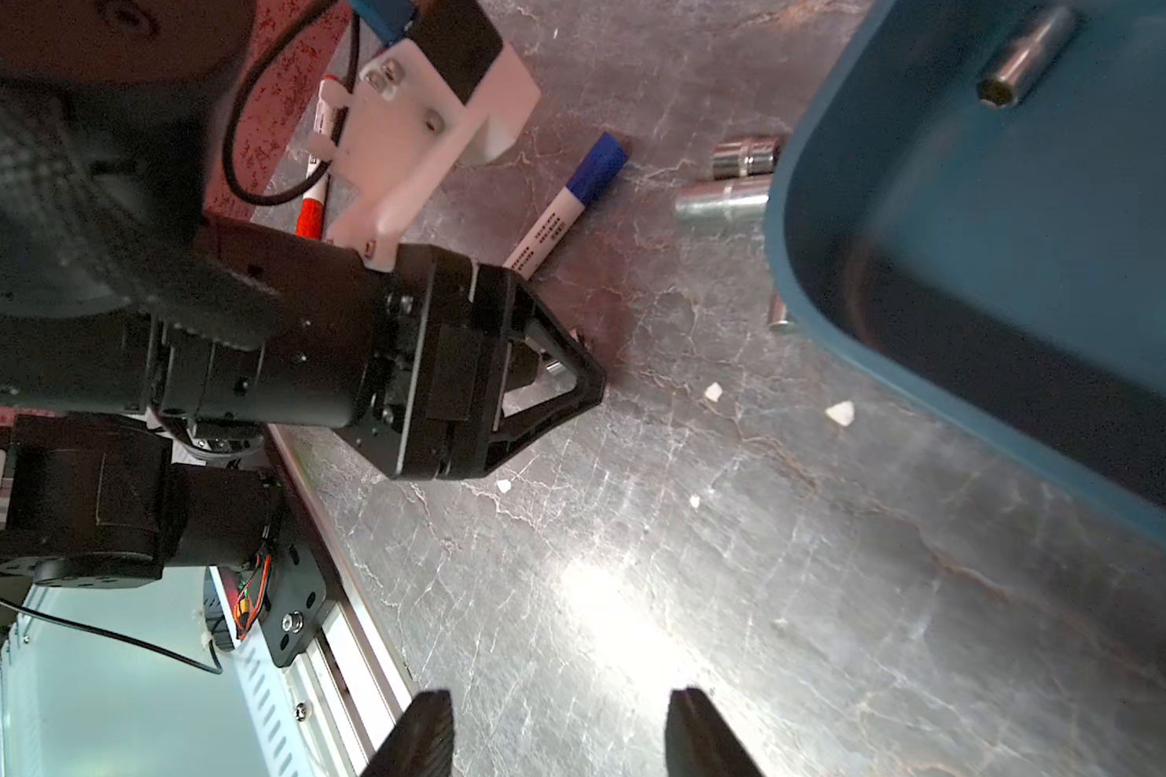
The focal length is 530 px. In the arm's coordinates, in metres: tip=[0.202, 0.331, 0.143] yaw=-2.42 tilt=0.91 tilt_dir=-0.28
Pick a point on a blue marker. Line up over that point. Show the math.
Blue marker: at (604, 163)
Spot straight below the gripper: (751, 650)
Gap right in the picture ≈ -0.049 m
Gap up in the picture ≈ 0.212 m
Picture right, in the arm's axes = (cos(yaw), sin(yaw)) = (cos(-2.42), sin(-2.42)) = (-0.751, -0.661)
Picture up, in the arm's axes = (-sin(yaw), cos(yaw)) = (0.661, -0.751)
Move = gap right × picture right + gap up × picture up = -0.049 × (-0.751, -0.661) + 0.212 × (0.661, -0.751) = (0.177, -0.127) m
New position = tip + move = (0.202, 0.331) + (0.177, -0.127) = (0.379, 0.204) m
Length of the move = √(0.177² + (-0.127)²) = 0.218 m
Lined up to begin with (within 0.02 m)? 0.218 ≥ 0.02, so no
